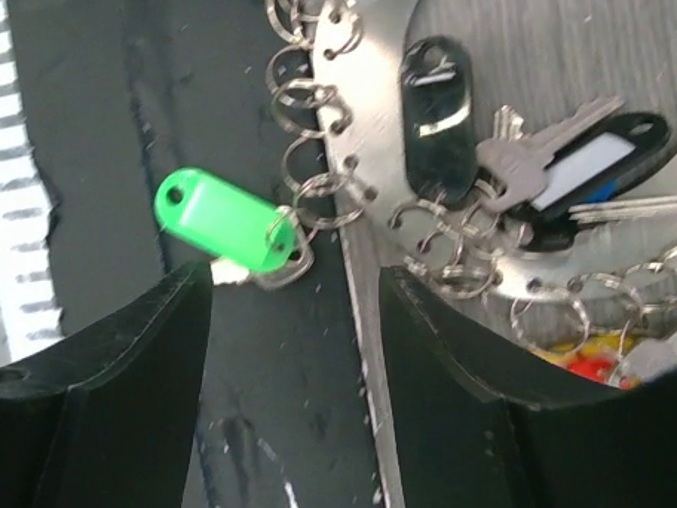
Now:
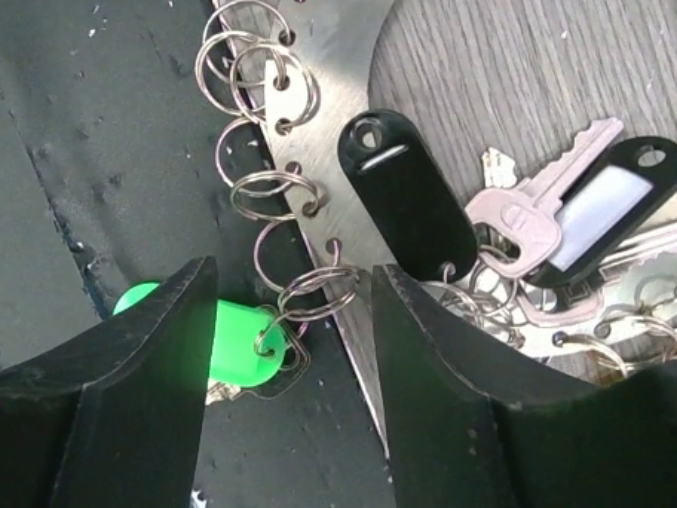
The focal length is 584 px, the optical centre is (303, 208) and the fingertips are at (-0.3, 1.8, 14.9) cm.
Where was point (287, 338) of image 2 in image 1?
[297, 239]
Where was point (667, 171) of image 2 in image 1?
[649, 138]
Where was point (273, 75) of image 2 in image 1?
[329, 10]
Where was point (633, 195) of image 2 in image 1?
[617, 155]
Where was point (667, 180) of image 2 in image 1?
[647, 143]
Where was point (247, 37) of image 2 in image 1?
out of view
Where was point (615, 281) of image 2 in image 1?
[592, 237]
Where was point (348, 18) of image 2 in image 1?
out of view
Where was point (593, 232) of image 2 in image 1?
[574, 181]
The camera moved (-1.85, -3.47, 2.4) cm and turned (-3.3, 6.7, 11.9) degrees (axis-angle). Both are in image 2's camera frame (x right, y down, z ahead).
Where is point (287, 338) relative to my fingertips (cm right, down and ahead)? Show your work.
Same point in image 1: (297, 239)
Lens distortion: small
With the camera's turn undone = (297, 239) rotated by (3.3, -6.7, -11.9) degrees = (232, 213)
Shift in y = 213 - 338 = -125 px
Pixels from centre = 213 - 208 = 5 px
Depth = (focal length * move down - pixels from centre * move ahead) / shift = (584 * (-3.47) - 5 * 2.4) / (-125) = (-2026.48 - 12) / (-125) = -2038.48 / (-125) = 16.3 cm
Right of the camera = (x - centre x) * depth / focal length = (287 - 303) * 16.3 / 584 = -0.4 cm
Down from the camera = (y - centre y) * depth / focal length = (338 - 208) * 16.3 / 584 = 3.6 cm
Offset = (right, down, depth) - fingertips = (-0.4, 3.6, 16.3) - (-0.3, 1.8, 14.9) = (-0.1, 1.8, 1.4) cm
If I closed now, would that point be between the fingertips? no
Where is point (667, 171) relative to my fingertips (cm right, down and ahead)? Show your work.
Same point in image 1: (649, 138)
Lens distortion: small
With the camera's turn undone = (649, 138) rotated by (3.3, -6.7, -11.9) degrees = (542, 49)
Shift in x = 542 - 667 = -125 px
Pixels from centre = 542 - 303 = 239 px
Depth = (focal length * move right - pixels from centre * move ahead) / shift = (584 * (-1.85) - 239 * 2.4) / (-125) = (-1080.4 - 573.6) / (-125) = -1654 / (-125) = 13.2 cm
Right of the camera = (x - centre x) * depth / focal length = (667 - 303) * 13.2 / 584 = 8.2 cm
Down from the camera = (y - centre y) * depth / focal length = (171 - 208) * 13.2 / 584 = -0.8 cm
Offset = (right, down, depth) - fingertips = (8.2, -0.8, 13.2) - (-0.3, 1.8, 14.9) = (8.5, -2.6, -1.7) cm
If I closed now, would that point be between the fingertips? no
